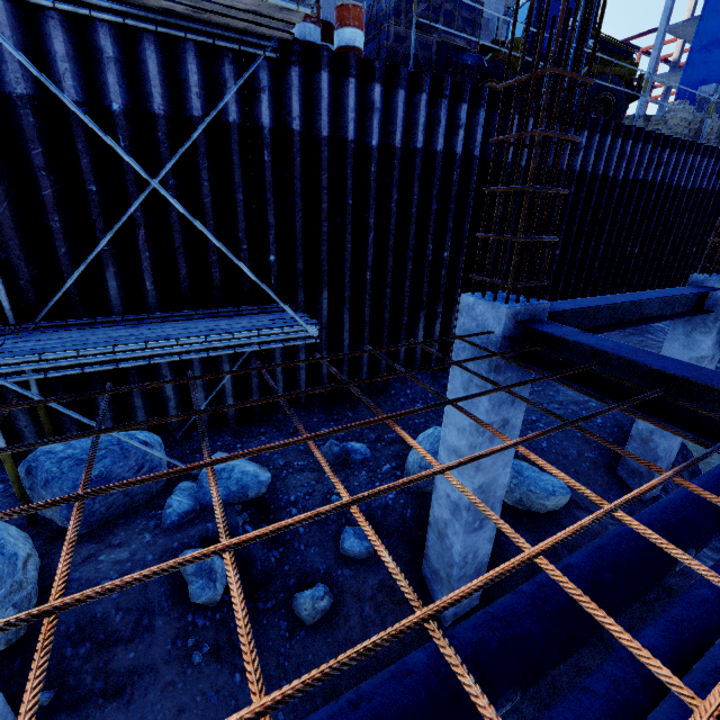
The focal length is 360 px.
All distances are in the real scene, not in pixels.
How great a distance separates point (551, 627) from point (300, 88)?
7.85 metres

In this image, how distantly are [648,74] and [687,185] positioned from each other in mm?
4198

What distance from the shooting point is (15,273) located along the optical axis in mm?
4984

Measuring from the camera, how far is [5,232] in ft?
15.6

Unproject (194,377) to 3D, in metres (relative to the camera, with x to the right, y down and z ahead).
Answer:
(-1.05, 0.11, 2.28)

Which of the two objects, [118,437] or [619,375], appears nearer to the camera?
[619,375]

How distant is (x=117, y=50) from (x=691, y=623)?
30.4 ft

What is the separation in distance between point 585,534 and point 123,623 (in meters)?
6.86

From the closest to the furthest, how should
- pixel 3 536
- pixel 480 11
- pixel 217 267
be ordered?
pixel 3 536 < pixel 217 267 < pixel 480 11

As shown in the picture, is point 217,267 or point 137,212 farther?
point 217,267

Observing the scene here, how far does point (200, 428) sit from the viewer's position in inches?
71.8

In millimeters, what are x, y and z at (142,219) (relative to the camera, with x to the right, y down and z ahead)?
(-3269, -2103, 5406)

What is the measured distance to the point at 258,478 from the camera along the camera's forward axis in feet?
17.9

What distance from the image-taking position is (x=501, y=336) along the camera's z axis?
11.1ft

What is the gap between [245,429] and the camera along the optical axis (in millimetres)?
7312

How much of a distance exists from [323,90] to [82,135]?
3595mm

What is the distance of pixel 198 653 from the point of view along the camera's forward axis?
13.5 ft

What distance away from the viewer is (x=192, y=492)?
17.1ft

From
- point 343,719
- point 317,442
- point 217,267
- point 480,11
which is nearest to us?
point 343,719

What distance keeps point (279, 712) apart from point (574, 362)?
4988 mm

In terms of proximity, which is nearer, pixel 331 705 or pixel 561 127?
pixel 331 705

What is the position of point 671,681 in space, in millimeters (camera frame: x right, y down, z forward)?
(767, 792, 887)

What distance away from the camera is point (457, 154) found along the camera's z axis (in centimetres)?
749
